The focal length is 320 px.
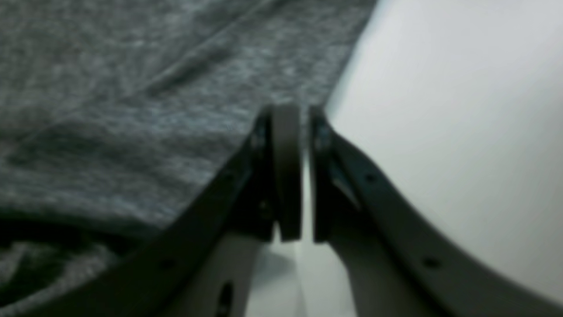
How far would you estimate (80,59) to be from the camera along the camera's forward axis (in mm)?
153

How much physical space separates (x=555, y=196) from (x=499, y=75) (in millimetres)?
66

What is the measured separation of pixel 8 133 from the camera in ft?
0.475

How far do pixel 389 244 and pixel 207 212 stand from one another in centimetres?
3.9

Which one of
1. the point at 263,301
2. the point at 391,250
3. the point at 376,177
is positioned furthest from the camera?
the point at 263,301

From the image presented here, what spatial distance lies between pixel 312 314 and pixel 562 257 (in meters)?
0.121

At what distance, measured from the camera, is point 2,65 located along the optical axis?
15.3cm

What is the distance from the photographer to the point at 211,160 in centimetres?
14.2

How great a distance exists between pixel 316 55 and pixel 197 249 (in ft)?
0.380

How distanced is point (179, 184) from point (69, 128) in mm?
53

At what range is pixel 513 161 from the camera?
151mm

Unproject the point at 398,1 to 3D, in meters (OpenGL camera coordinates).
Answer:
(0.062, 0.084, -0.166)

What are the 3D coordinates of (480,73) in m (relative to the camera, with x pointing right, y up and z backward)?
(0.104, 0.044, -0.159)

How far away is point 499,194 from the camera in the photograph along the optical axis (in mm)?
148

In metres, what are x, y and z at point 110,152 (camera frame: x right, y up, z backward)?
(-0.073, 0.003, -0.143)

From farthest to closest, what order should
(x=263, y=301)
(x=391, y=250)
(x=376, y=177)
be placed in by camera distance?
(x=263, y=301), (x=376, y=177), (x=391, y=250)

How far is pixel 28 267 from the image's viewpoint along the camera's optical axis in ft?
0.457

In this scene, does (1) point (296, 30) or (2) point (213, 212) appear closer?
(2) point (213, 212)

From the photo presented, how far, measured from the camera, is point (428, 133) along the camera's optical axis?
0.504 feet

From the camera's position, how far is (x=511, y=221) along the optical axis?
146 mm

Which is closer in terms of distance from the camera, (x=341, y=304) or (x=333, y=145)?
(x=333, y=145)

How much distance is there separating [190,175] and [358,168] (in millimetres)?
83

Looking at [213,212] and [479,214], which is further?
[479,214]
